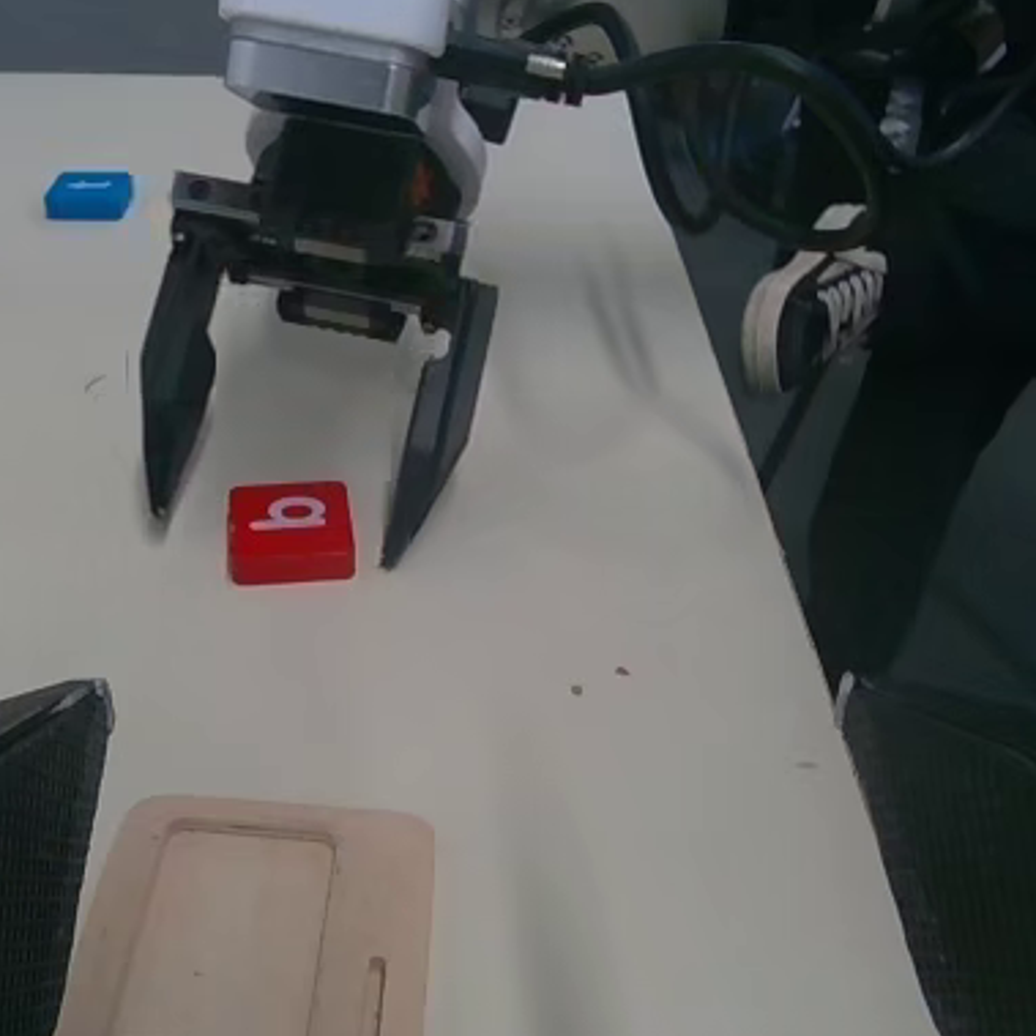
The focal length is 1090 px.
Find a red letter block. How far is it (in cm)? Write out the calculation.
Pixel: (291, 531)
Edge pixels: (227, 536), (350, 531)
Size in pixels = sqrt((350 - 227)^2 + (536 - 531)^2) = 123 px
Actual size: about 3.0 cm
Distance = focal length * actual size / size in pixels = 1090 * 3.0 / 123 = 26.6 cm
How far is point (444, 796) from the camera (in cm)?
21.6
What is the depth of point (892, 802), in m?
0.09
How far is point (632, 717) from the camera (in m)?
0.23
